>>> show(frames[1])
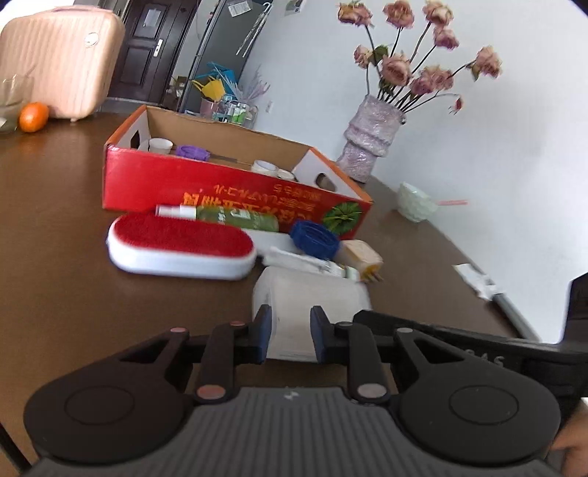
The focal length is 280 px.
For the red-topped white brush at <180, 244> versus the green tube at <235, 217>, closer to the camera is the red-topped white brush.
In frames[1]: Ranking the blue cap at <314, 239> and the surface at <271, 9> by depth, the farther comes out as the surface at <271, 9>.
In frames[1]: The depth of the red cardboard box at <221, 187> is 27.3 cm.
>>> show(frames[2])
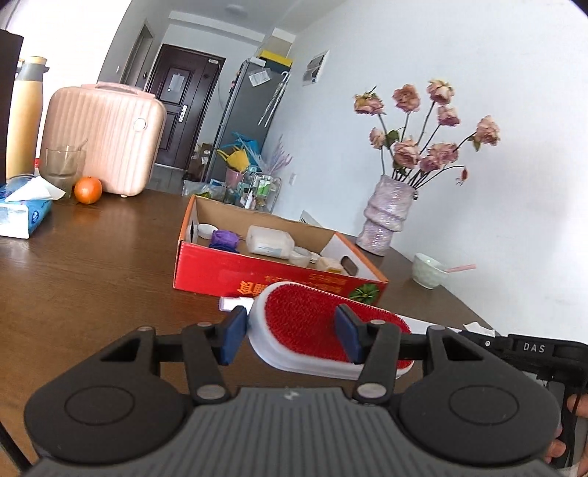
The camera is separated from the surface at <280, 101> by 286.4 cm.
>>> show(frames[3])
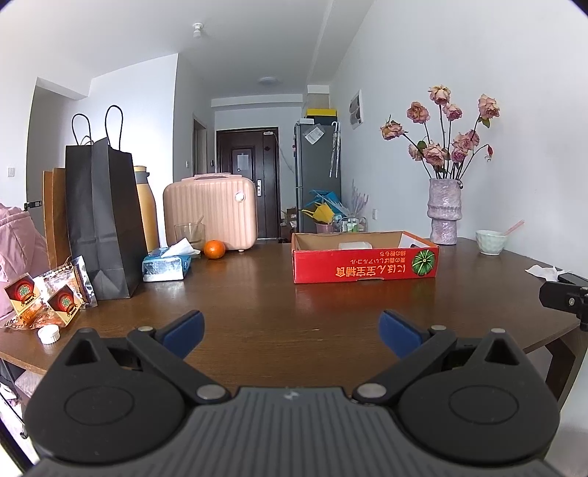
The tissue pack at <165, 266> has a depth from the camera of 59.0 cm.
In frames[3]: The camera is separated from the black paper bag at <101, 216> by 44.7 cm.
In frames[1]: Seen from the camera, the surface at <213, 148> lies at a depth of 45.6 cm.
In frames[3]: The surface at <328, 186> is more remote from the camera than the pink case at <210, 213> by 260.6 cm.
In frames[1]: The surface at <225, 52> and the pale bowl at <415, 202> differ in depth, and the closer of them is the pale bowl at <415, 202>.
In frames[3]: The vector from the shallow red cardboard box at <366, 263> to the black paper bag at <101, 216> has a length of 55.1 cm.
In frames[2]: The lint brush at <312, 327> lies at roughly 13.5 cm from the camera.
